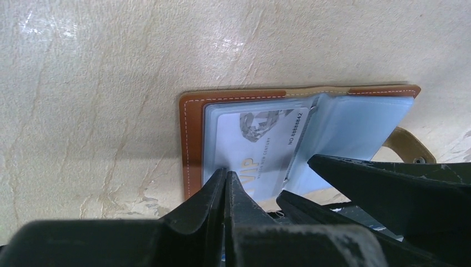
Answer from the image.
<question>Find the left/right offset of the white VIP card at pixel <261, 142> relative to the tips of the gripper. A rough figure will do. Answer in a sentence.</question>
<answer>Relative to the jaws, the side-to-side position of the white VIP card at pixel <261, 142> is 2 cm right.</answer>
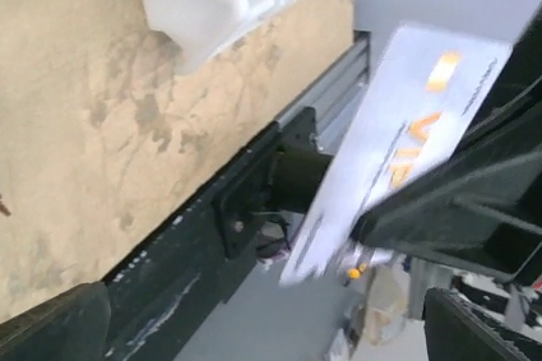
<question>Find the left/right offset of the white card relative to the tips of the gripper. A rough figure will do. Answer in a sentence.</question>
<answer>Relative to the jaws, the side-to-side position of the white card is 4 cm right.</answer>
